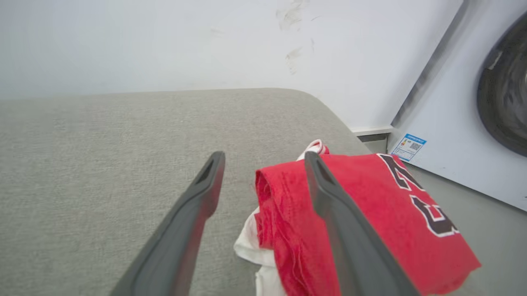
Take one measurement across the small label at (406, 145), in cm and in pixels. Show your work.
Actual size ≈ 7.9 cm
Edges: (400, 140), (416, 153)
Size in the image = sqrt((416 - 400)^2 + (153 - 140)^2) = 21 px
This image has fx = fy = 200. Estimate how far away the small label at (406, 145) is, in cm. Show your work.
Depth = focal length * actual size / size in the image = 200 * 7.9 / 21 = 75.2 cm
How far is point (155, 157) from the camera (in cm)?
22.4
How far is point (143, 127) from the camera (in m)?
0.262
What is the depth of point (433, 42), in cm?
64.2
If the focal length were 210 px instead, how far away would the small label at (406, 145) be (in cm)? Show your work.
Depth = focal length * actual size / size in the image = 210 * 7.9 / 21 = 79.0 cm
